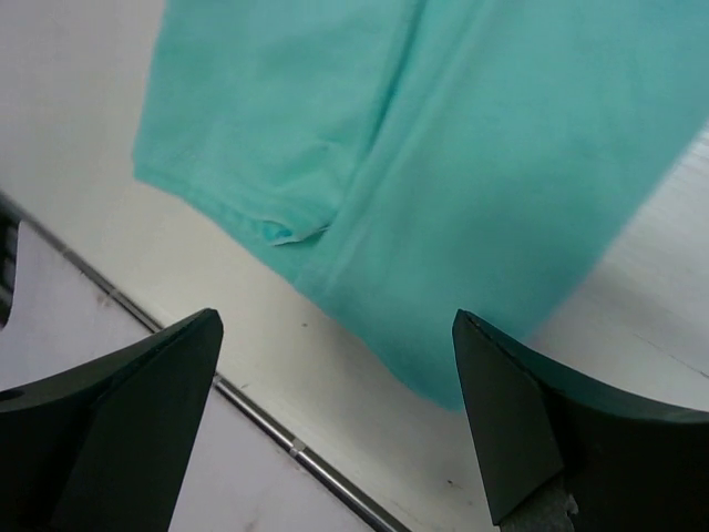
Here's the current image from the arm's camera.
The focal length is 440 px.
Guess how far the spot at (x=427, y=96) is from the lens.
~17.4 centimeters
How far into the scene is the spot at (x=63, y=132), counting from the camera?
~27.4 centimeters
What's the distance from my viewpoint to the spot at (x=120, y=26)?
~23.2 centimeters
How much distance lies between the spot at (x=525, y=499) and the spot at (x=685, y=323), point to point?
~11.0 centimeters
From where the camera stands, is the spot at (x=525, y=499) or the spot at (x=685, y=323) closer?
The spot at (x=525, y=499)
